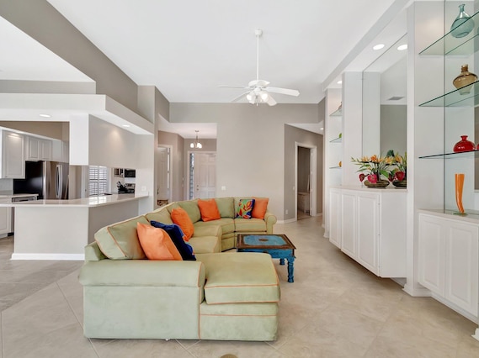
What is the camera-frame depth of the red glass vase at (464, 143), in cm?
237.3
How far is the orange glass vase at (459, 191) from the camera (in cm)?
237.9
